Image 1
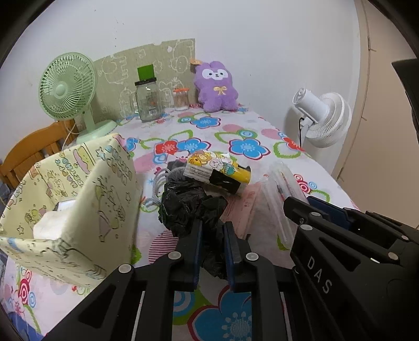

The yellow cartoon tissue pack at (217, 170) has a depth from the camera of 166 millimeters.
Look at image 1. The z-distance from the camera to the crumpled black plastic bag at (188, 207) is 132 millimeters.
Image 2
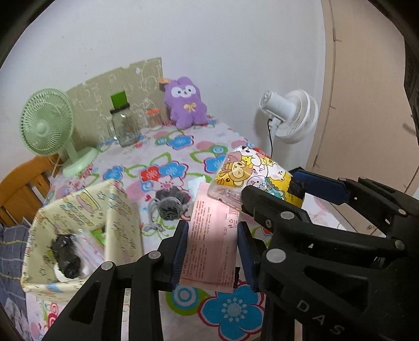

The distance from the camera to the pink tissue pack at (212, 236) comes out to 112 millimeters.
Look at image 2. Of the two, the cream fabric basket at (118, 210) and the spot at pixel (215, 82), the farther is the spot at pixel (215, 82).
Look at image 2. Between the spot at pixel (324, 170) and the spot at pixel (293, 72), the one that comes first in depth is the spot at pixel (293, 72).
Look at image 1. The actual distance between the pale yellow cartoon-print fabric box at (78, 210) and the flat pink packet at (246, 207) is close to 163 millimeters.
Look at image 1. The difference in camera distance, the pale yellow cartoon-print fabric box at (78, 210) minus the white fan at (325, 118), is -457 millimeters.
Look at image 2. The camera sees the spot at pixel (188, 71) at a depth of 573 millimeters.
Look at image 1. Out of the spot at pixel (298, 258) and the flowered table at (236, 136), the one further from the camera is the flowered table at (236, 136).
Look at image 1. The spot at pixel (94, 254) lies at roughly 80 millimeters from the camera.
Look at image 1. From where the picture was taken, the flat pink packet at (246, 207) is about 176 millimeters away.
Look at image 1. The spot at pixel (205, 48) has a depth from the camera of 491 millimeters.
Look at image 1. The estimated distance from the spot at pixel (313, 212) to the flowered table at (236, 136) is 284 millimeters.
